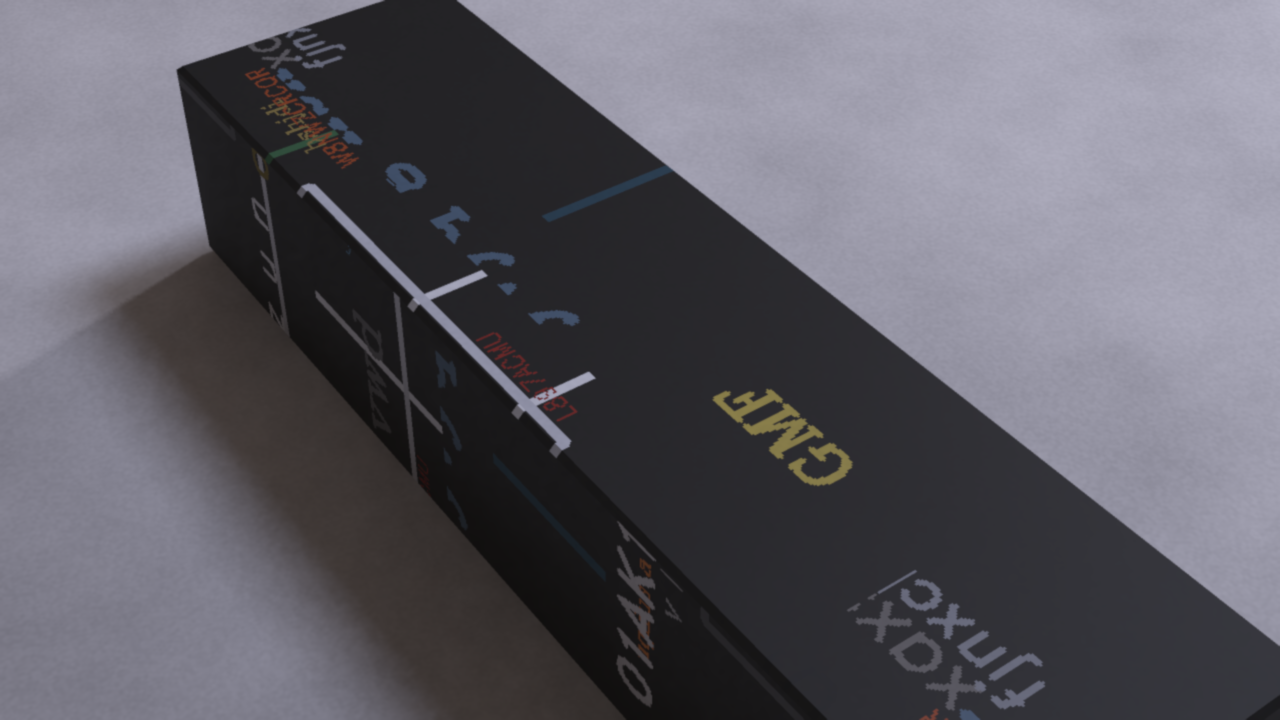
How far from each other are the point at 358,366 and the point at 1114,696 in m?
0.115

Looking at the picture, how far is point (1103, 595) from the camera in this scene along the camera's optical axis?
0.181m

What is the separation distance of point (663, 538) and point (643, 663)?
2.0 cm

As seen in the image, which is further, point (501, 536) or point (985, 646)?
point (501, 536)

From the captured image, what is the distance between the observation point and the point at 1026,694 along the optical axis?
6.74 inches

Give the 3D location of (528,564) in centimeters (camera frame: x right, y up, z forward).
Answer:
(-1.4, -2.5, 21.7)

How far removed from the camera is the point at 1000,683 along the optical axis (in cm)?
17.2

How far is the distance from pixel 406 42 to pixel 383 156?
30mm

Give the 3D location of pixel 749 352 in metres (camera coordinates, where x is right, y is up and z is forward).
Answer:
(0.013, 0.001, 0.210)

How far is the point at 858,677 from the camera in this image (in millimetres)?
173

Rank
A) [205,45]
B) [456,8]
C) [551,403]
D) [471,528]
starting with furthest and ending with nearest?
[205,45], [456,8], [471,528], [551,403]

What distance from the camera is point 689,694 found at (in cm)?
19.1

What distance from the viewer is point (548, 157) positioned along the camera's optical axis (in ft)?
0.789

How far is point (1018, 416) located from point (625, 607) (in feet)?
0.269

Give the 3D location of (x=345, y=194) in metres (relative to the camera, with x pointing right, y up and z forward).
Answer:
(-0.040, 0.022, 0.233)

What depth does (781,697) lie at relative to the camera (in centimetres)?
17.3

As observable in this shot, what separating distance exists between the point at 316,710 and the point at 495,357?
1.90 inches

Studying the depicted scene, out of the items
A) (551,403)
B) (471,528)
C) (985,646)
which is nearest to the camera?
(985,646)

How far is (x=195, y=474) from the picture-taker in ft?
0.792

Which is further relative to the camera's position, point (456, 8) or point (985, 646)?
point (456, 8)

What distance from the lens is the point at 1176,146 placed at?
30.6 centimetres

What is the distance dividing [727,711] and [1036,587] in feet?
0.115

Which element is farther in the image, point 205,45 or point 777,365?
point 205,45
